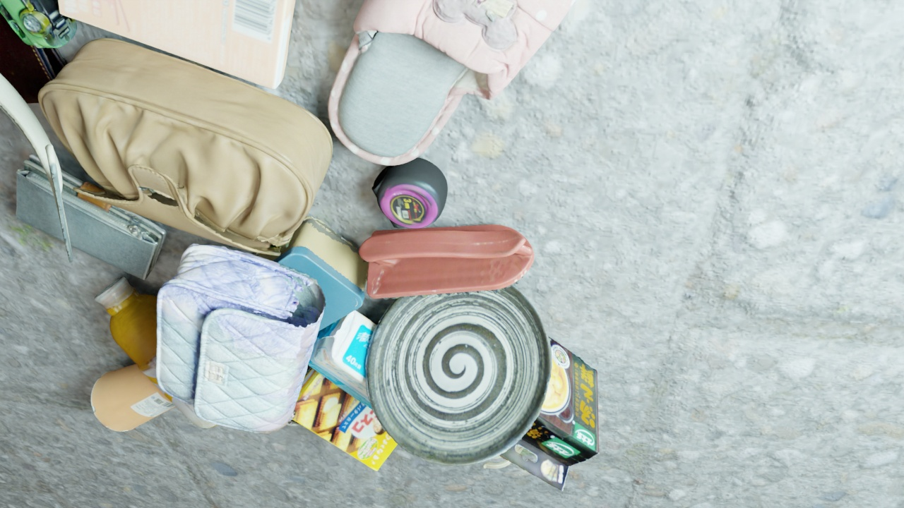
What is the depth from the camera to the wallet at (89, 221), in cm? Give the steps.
Edges: (16, 183), (157, 257)
Actual size across the line of sight: about 15.1 cm
Size in the image = sqrt((157 - 16)^2 + (257 - 183)^2) = 159 px
Focal length: about 650 px
Distance = focal length * actual size / size in the image = 650 * 15.1 / 159 = 61.7 cm
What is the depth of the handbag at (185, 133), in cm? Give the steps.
Edges: (38, 92), (315, 193)
Actual size across the line of sight: about 22.7 cm
Size in the image = sqrt((315 - 38)^2 + (193 - 92)^2) = 295 px
Distance = focal length * actual size / size in the image = 650 * 22.7 / 295 = 50.0 cm
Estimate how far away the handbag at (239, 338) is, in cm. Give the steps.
Edges: (239, 250), (239, 430)
Actual size across the line of sight: about 16.4 cm
Size in the image = 430 - 250 = 180 px
Distance = focal length * actual size / size in the image = 650 * 16.4 / 180 = 59.2 cm
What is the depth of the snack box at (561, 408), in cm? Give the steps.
Edges: (587, 364), (539, 478)
Actual size across the line of sight: about 12.2 cm
Size in the image = sqrt((587 - 539)^2 + (478 - 364)^2) = 124 px
Distance = focal length * actual size / size in the image = 650 * 12.2 / 124 = 64.0 cm
